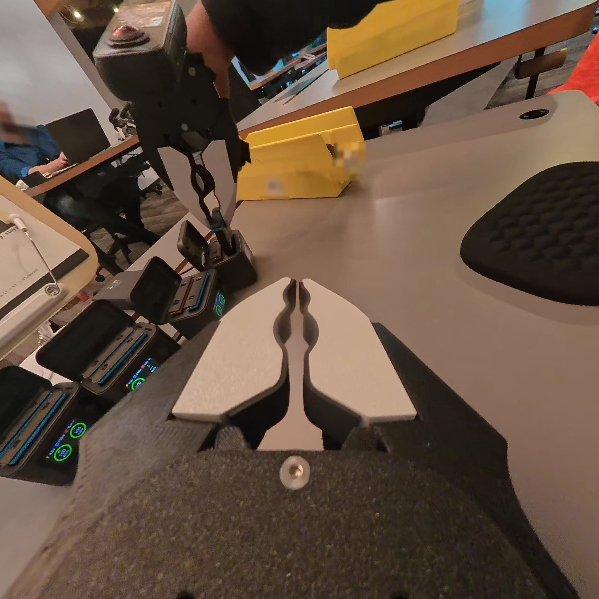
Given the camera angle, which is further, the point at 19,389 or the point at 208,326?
the point at 19,389

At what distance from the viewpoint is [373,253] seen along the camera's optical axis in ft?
0.989

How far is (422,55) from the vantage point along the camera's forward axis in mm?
511

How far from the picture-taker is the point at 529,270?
0.657 feet

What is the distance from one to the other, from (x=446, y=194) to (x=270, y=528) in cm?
39.3

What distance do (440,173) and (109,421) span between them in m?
0.454

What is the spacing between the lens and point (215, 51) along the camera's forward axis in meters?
0.230

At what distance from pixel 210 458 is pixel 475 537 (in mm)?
49

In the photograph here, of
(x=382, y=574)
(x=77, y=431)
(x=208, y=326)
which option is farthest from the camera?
(x=77, y=431)

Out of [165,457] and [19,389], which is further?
[19,389]

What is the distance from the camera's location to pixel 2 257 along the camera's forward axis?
0.850 feet

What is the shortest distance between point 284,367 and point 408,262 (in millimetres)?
238

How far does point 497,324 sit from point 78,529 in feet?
0.808

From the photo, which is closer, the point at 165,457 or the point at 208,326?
the point at 165,457

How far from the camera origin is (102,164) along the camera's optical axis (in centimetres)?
146.2

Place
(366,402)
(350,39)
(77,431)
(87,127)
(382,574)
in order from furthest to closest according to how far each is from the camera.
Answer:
(87,127) → (350,39) → (77,431) → (366,402) → (382,574)

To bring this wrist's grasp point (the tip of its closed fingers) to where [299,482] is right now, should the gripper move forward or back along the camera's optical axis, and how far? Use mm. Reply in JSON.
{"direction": "back", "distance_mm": 92}

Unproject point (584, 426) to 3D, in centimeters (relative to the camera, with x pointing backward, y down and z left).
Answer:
(-14.1, 7.2, -16.0)

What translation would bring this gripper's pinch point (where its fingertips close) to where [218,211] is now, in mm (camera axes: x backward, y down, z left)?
(-164, -98, 98)

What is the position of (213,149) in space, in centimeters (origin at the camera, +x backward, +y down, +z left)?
(-25.2, -15.0, 8.7)

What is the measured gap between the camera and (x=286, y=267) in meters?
0.340

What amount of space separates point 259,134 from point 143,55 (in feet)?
1.415

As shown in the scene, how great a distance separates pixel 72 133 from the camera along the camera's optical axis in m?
1.519

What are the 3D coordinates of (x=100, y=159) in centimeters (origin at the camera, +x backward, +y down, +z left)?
(-136.7, -75.9, 108.3)

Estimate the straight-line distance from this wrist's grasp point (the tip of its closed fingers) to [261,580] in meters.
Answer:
0.118

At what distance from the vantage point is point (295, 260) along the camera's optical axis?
345 millimetres

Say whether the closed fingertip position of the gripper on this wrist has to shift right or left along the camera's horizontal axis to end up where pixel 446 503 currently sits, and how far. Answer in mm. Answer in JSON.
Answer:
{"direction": "right", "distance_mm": 28}
